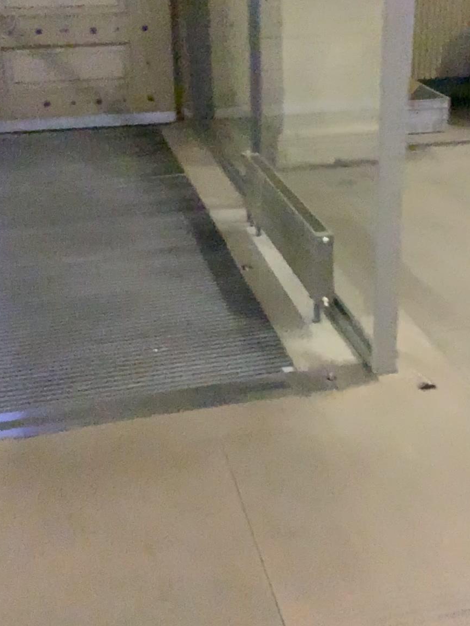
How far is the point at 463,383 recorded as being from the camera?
2957 mm

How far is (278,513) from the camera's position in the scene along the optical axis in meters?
2.37

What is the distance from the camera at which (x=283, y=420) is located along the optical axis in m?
2.79

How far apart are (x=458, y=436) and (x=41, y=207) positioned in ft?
9.28

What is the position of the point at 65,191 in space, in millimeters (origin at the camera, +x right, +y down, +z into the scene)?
(-951, -690, 4945)

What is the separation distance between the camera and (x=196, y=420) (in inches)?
110

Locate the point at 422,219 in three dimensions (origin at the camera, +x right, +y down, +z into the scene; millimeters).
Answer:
(957, -477, 4403)

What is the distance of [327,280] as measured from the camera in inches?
137

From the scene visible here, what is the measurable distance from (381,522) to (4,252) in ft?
8.16

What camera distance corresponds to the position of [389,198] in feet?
11.0

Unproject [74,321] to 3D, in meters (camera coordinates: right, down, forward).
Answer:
(-0.63, 0.03, 3.47)

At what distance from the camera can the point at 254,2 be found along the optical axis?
4.23 metres

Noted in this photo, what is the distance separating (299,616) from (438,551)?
1.36 ft

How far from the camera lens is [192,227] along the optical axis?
439cm

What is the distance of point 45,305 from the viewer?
3608 mm

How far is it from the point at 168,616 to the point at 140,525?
13.0 inches

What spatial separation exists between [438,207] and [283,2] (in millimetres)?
1488
